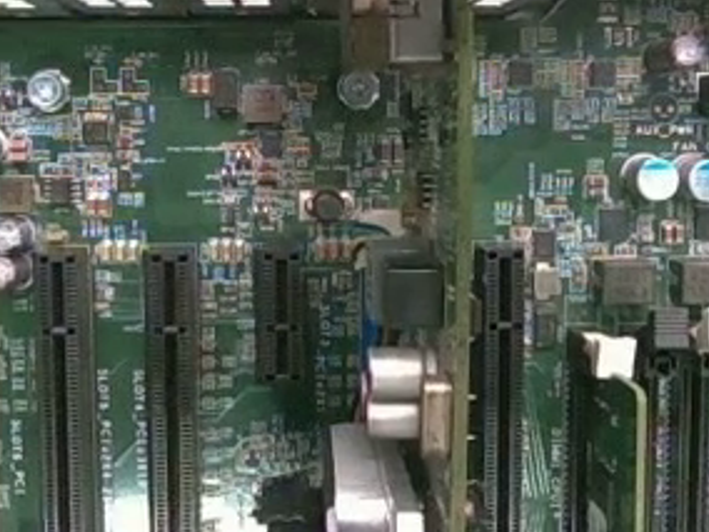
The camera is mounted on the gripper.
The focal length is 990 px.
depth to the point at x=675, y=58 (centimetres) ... 17.8
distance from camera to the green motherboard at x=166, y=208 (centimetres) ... 18.5
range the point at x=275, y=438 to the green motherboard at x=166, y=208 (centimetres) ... 4.9
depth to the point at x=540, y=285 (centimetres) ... 19.1
